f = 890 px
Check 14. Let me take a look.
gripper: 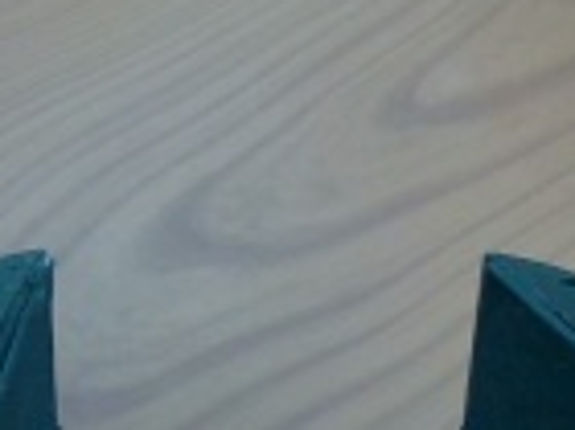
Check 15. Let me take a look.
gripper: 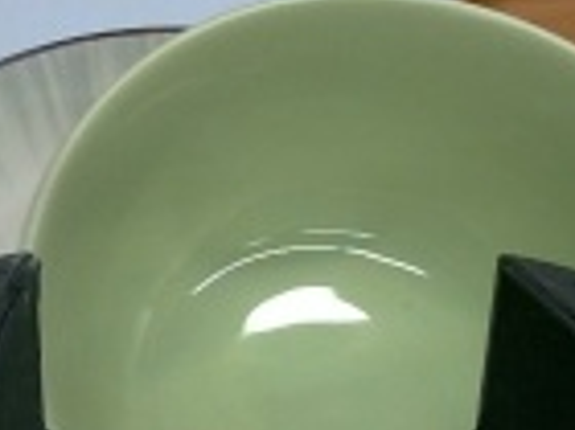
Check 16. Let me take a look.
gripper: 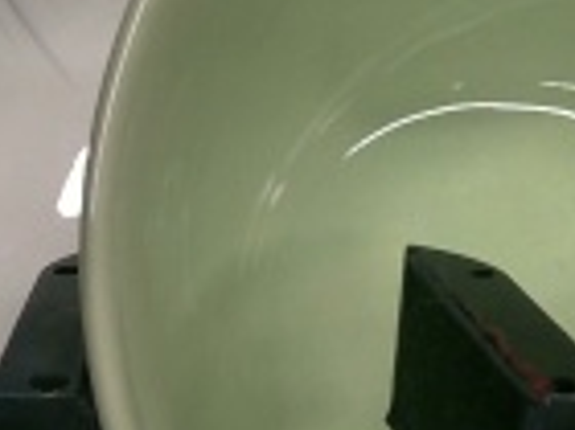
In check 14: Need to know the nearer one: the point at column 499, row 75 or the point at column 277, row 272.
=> point at column 277, row 272
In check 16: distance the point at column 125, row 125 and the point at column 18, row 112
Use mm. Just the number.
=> 76
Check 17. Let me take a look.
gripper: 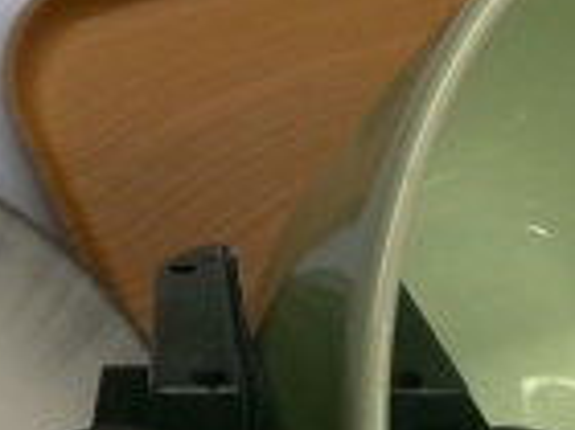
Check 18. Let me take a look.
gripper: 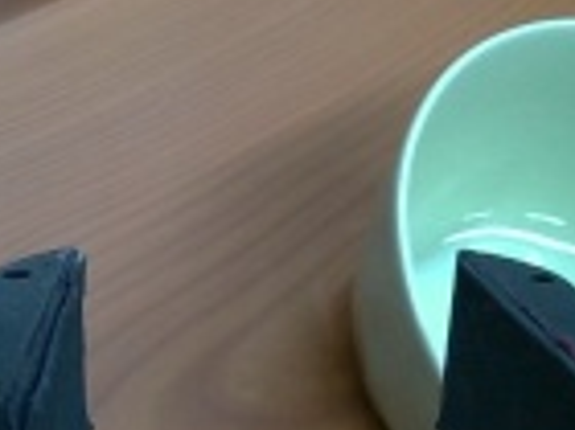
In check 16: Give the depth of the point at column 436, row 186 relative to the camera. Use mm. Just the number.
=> 126
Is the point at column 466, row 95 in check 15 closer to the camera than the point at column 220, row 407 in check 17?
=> nope
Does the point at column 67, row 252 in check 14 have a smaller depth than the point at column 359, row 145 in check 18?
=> yep
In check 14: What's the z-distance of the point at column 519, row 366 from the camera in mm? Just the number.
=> 95
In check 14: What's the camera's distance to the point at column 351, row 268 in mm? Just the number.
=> 216
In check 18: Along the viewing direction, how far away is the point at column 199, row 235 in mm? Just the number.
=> 223
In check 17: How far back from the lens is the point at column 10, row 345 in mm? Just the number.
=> 178
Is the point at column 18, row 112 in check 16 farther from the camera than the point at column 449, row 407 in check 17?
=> yep
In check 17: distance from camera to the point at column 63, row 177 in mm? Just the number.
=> 208
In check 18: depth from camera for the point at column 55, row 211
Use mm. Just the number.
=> 212
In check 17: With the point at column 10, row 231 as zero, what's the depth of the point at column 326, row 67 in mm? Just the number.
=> 74
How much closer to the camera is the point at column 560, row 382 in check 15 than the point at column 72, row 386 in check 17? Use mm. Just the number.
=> 85
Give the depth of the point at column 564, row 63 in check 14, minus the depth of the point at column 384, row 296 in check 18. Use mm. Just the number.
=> 84
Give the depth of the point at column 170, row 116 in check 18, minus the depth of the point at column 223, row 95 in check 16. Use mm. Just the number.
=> 147
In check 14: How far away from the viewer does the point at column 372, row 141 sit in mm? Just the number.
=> 236
